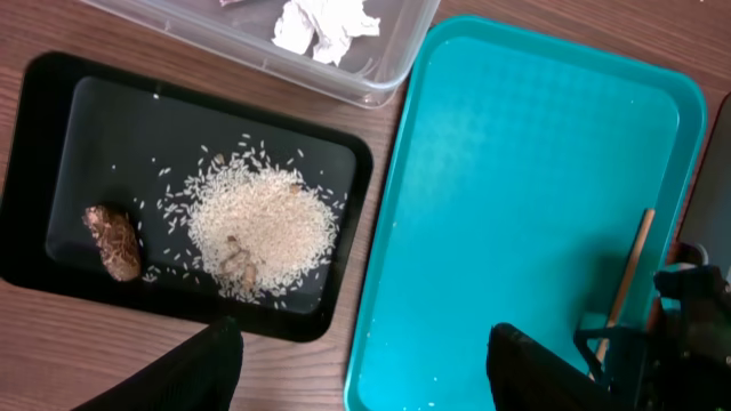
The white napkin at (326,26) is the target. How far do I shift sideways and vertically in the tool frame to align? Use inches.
1.3in to the left, 2.8in up

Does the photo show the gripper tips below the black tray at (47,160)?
yes

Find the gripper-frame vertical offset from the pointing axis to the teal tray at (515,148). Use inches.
1.5in down

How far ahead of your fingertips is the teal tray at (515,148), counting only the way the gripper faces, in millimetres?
282mm

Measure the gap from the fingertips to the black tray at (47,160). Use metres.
0.346m

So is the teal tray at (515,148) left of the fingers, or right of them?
right

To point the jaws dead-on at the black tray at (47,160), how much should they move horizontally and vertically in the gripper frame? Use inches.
10.5in to the left, 1.1in down

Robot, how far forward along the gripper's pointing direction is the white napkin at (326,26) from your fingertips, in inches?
10.1in

